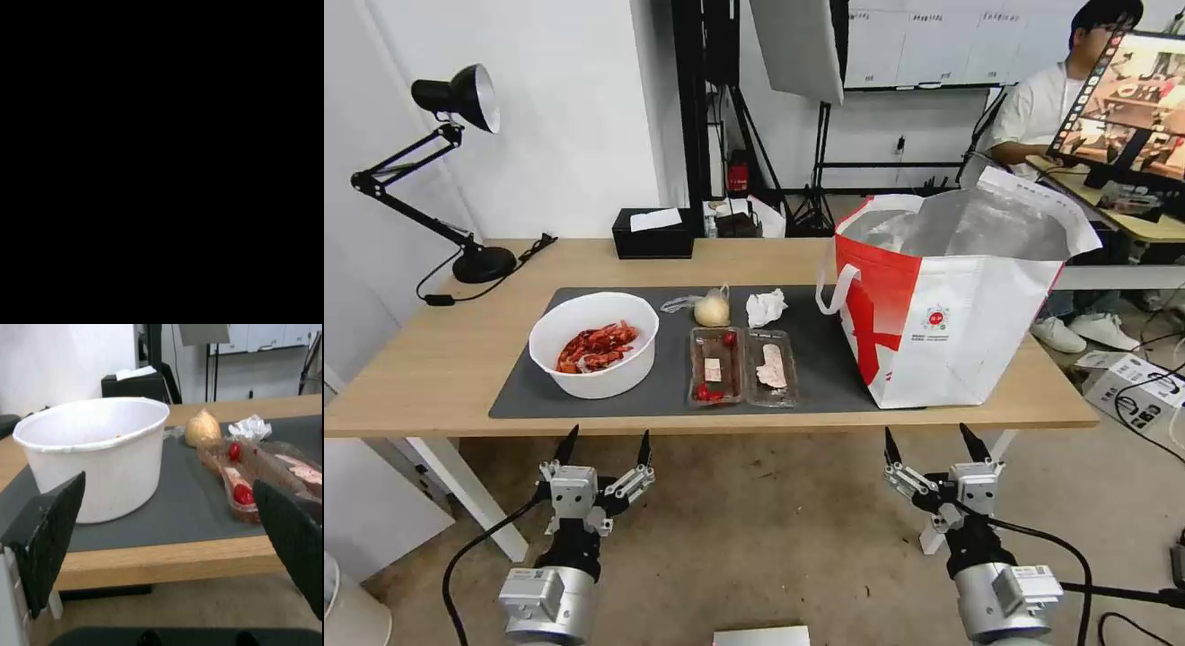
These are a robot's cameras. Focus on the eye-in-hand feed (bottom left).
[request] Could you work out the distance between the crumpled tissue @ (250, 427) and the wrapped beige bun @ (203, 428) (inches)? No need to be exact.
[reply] Roughly 6 in.
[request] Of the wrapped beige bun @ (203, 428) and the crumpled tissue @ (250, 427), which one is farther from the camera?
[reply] The more distant is the crumpled tissue.
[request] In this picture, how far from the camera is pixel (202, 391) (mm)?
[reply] Its depth is about 3026 mm.
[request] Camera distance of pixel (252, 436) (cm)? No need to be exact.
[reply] I'd say 49 cm.
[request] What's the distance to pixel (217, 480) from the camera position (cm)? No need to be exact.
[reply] It's about 37 cm away.
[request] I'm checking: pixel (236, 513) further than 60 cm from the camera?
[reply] No
